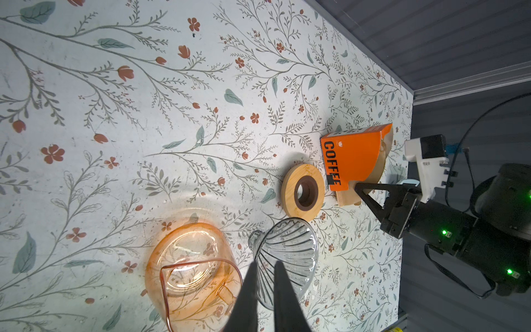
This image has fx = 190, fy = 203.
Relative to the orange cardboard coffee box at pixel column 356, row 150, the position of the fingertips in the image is lower.
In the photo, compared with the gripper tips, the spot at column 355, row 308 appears lower.
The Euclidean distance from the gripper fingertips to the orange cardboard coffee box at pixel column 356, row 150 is 30 cm.
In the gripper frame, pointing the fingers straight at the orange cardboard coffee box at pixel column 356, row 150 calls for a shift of 17 cm to the right and 4 cm down.
